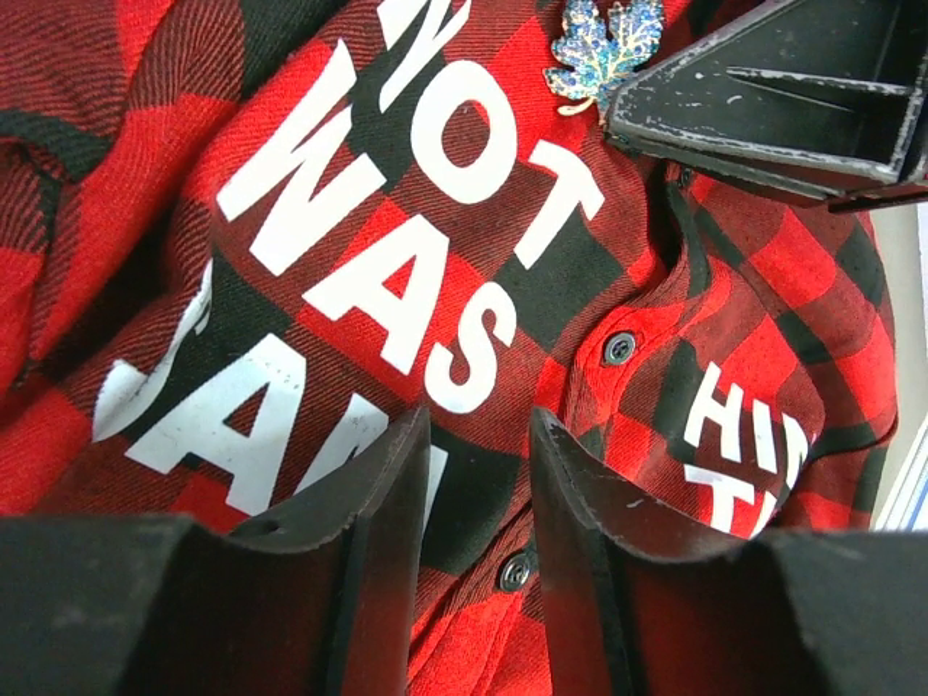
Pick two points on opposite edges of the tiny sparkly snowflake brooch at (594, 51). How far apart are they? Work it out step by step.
Physical span ≈ 2.7 cm
Opposite edges: (555, 40), (638, 65)
Apparent span = √((638 − 555)² + (65 − 40)²) = 87 px
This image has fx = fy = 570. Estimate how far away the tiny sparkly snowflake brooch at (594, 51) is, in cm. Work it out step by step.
Depth = focal length × physical span / apparent span = 570 × 2.7 / 87 = 17.7 cm
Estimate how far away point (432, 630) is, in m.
0.145
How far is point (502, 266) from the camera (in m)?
0.164
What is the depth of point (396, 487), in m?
0.093
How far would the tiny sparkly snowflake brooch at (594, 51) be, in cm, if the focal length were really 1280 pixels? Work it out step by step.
Depth = focal length × physical span / apparent span = 1280 × 2.7 / 87 = 39.7 cm
